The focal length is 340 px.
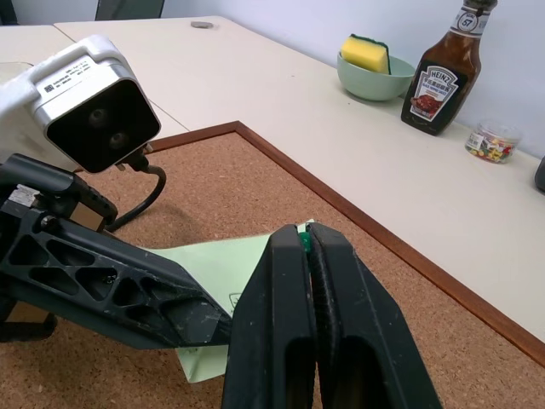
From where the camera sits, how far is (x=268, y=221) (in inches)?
10.86

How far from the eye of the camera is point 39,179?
0.113 m

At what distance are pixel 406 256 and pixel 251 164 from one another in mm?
168

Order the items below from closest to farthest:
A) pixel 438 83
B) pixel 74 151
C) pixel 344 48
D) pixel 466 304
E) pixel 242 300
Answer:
pixel 242 300, pixel 74 151, pixel 466 304, pixel 438 83, pixel 344 48

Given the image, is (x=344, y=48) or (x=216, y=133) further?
(x=344, y=48)

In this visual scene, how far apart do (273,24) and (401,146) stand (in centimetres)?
48.6

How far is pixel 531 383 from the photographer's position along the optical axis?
0.657 ft

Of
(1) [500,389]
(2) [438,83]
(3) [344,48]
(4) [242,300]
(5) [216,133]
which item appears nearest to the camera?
(4) [242,300]

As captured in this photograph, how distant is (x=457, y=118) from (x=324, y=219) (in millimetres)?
400

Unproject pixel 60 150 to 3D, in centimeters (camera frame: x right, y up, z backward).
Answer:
(-8.3, 2.2, -13.2)

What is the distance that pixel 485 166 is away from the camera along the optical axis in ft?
1.446

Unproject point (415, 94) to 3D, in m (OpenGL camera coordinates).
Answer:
(0.213, 0.160, -0.481)

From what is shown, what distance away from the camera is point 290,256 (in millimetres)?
72

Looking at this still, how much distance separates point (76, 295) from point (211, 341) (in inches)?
1.70

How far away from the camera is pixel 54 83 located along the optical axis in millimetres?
125

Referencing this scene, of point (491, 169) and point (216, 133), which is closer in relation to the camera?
point (216, 133)

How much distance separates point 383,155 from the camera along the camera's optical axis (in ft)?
1.373

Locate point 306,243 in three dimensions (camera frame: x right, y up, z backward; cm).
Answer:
(0.9, -1.0, -8.5)

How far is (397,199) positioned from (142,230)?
0.818 ft

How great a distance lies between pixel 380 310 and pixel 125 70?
0.128 m

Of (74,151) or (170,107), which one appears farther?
(170,107)

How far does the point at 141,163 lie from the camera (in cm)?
19.6

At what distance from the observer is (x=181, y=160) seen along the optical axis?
1.070ft
